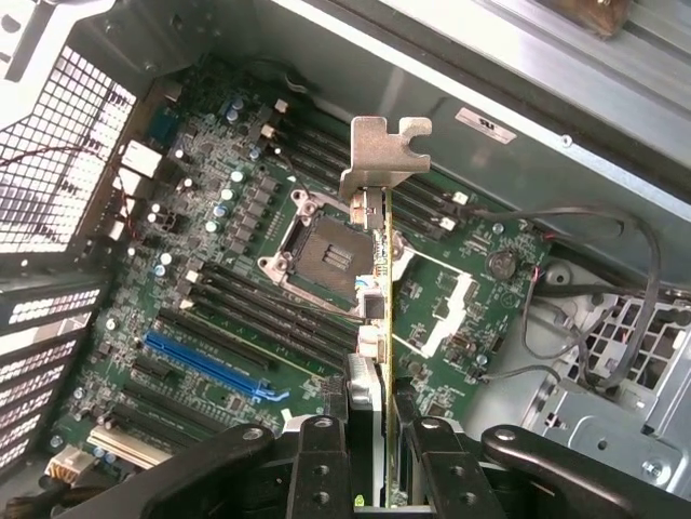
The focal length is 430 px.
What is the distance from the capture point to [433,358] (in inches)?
12.83

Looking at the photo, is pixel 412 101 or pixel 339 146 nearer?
pixel 412 101

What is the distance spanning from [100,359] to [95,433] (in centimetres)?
5.3

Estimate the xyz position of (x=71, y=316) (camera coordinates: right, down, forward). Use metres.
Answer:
(-0.183, 0.035, 0.283)

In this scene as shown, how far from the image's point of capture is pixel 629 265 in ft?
1.020

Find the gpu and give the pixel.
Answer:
[377, 271]

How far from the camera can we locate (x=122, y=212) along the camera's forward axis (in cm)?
29.8

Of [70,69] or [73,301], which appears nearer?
[70,69]

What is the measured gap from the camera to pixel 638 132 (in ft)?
1.122

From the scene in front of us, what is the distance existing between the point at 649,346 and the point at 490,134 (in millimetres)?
184

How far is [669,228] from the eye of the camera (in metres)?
0.210

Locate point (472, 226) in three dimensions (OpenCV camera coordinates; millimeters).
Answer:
(97, -29, 322)

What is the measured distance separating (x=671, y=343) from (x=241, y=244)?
11.47 inches

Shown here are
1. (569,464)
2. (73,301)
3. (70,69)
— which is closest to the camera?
(569,464)

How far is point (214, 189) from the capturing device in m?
0.315

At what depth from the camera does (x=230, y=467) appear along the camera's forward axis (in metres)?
0.090

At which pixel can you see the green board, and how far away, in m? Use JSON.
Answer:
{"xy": [217, 271], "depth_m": 0.315}

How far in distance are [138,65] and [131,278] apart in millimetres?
152

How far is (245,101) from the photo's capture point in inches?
12.29
